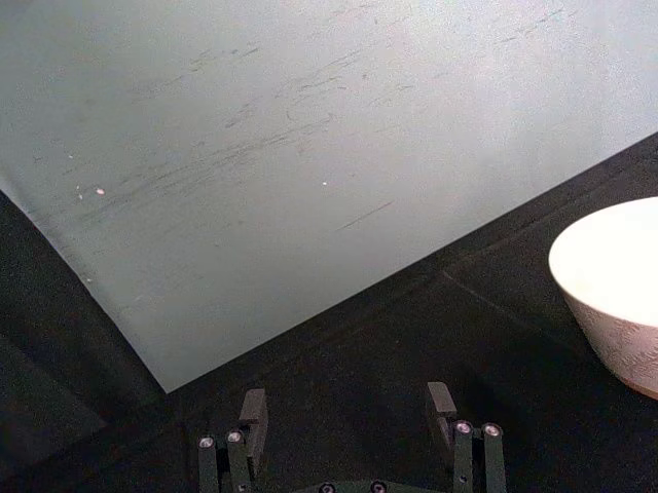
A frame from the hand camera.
(1) Which lies at a shorter distance from the camera: the point at <252, 89> or the point at <554, 263>?
[A] the point at <252, 89> [B] the point at <554, 263>
Solution: [B]
(2) How much farther away does the point at <529, 117> sit than the point at <356, 99>?
[A] 13 cm [B] 7 cm
Solution: [A]
(3) Give me the direct distance from the point at <529, 117> to the point at <432, 328>.
[A] 65 cm [B] 36 cm [C] 20 cm
Solution: [A]
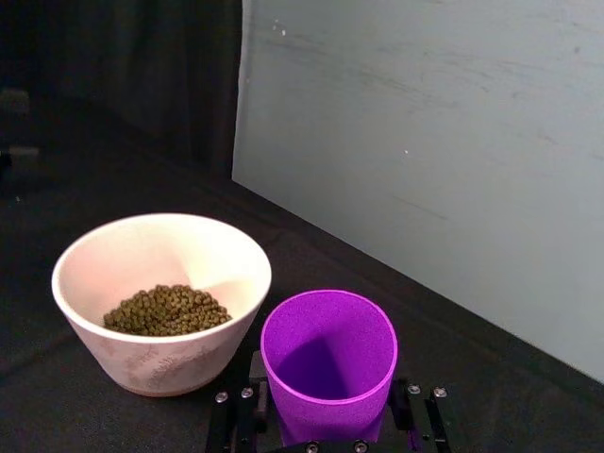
(4) Which lies at a shorter distance from the camera: the point at <198, 398> or the point at <542, 252>?
[A] the point at <198, 398> [B] the point at <542, 252>
Solution: [A]
(5) Give me the direct distance from the point at <542, 252> to the point at <160, 226>.
[A] 224 cm [B] 92 cm [C] 144 cm [D] 59 cm
Solution: [D]
